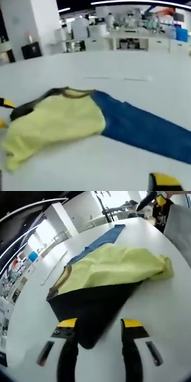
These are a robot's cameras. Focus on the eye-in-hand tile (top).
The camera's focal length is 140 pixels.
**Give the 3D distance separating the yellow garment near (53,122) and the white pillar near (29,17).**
295.7 cm

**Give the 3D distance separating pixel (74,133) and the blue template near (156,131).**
19.9 cm

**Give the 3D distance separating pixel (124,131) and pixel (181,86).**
36.9 cm

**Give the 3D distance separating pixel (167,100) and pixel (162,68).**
34.4 cm

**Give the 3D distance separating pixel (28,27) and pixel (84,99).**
287.5 cm

